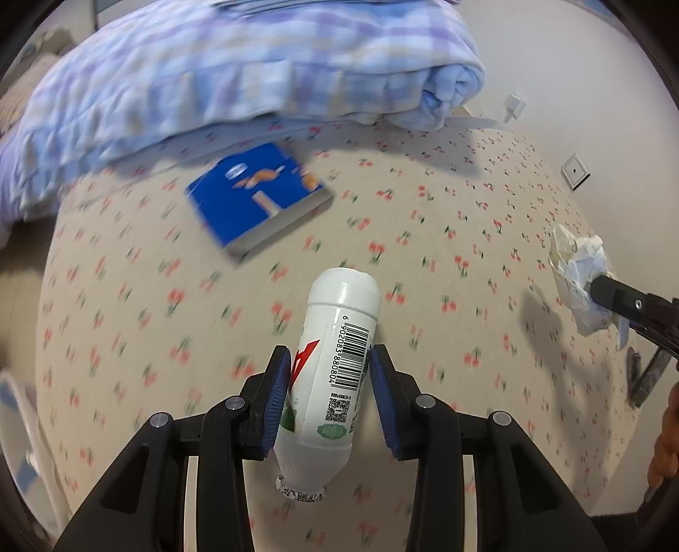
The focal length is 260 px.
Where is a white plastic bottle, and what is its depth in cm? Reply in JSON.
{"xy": [312, 447], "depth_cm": 8.9}
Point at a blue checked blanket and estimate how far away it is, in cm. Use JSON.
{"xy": [232, 71], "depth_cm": 15.5}
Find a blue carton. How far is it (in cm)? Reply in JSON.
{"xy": [255, 192], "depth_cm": 18.2}
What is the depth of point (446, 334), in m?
0.176
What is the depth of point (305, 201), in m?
0.188
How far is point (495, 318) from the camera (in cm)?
18.7
